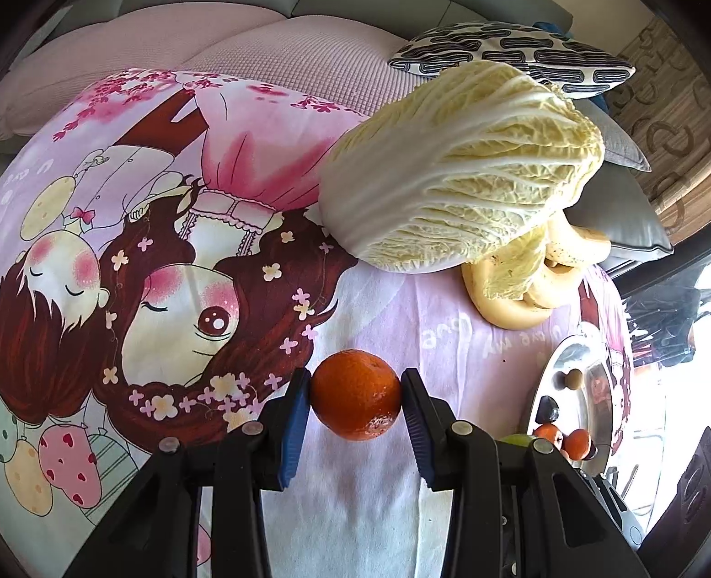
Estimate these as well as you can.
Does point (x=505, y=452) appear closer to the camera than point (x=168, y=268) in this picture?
Yes
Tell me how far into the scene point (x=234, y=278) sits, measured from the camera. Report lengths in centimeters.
16.9 centimetres
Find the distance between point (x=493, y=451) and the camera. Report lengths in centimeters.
6.1 centimetres
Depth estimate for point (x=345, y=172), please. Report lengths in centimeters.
14.6 centimetres
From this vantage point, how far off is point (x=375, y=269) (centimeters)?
21.3 centimetres
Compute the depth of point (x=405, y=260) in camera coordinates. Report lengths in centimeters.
16.9 centimetres
